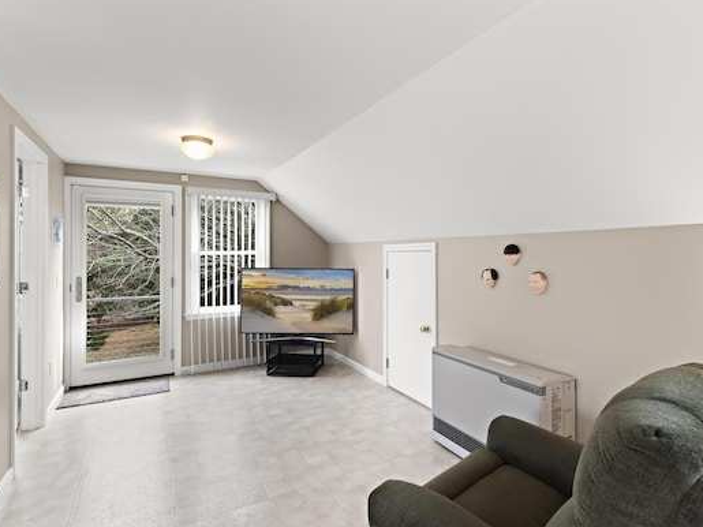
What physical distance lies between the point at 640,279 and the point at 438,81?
1448mm

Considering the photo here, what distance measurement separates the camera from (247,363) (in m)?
5.21

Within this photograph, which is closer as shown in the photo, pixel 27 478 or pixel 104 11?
pixel 104 11

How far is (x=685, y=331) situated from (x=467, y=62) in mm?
1616

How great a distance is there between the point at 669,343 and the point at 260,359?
4.38m

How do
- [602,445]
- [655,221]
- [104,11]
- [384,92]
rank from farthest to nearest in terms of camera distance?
[384,92]
[655,221]
[104,11]
[602,445]

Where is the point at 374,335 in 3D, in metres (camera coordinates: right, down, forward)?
(0.27, 0.80, 4.58)

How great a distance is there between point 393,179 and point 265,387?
103 inches

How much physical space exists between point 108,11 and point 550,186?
2.19 m

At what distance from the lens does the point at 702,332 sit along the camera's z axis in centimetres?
177

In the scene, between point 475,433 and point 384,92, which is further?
point 475,433

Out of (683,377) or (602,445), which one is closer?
(602,445)

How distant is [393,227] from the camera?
3.88 m

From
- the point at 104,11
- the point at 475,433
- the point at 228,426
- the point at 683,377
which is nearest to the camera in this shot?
the point at 683,377

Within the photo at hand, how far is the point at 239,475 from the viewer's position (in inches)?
105

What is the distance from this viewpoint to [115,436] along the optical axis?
3.29 meters

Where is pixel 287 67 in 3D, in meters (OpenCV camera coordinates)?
(-0.32, -0.99, 2.06)

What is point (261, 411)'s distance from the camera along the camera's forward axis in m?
3.71

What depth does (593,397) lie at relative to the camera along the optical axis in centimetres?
226

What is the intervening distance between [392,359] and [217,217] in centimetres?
266

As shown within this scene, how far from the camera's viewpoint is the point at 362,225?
4.35m

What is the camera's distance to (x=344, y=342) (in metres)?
5.27

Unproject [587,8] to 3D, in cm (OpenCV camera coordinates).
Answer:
(82, -88, 134)
